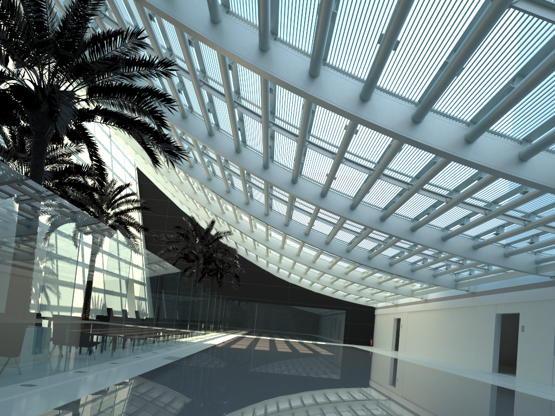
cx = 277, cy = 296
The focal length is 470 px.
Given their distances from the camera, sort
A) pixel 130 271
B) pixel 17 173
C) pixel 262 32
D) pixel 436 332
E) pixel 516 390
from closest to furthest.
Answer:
pixel 17 173
pixel 262 32
pixel 130 271
pixel 516 390
pixel 436 332

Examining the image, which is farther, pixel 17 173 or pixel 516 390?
pixel 516 390

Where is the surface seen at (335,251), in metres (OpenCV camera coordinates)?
(2.46, -1.91, 20.12)

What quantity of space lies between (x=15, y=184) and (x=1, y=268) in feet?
3.45

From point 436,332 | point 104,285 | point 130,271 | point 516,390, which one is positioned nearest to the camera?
point 104,285

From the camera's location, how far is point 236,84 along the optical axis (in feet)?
35.3

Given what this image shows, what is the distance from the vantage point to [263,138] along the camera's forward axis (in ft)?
38.8

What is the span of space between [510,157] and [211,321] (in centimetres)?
2036

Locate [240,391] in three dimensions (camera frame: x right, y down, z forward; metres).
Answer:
(-0.60, 1.54, 7.60)

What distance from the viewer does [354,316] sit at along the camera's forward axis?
127 feet

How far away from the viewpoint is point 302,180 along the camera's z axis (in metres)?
14.1

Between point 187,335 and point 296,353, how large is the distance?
4498mm

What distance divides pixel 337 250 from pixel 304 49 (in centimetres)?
1246

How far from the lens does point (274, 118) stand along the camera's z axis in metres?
11.4

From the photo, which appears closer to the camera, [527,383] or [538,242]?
[538,242]

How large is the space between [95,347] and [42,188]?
3.54 metres

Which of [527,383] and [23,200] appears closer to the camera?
[23,200]

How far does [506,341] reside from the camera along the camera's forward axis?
25663mm

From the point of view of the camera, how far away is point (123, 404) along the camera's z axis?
18.6ft

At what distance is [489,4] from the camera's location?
519cm

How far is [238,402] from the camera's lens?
6.57m

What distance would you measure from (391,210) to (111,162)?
2501cm

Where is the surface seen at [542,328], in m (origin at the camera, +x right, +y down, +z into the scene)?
(8.38, 1.03, 14.93)
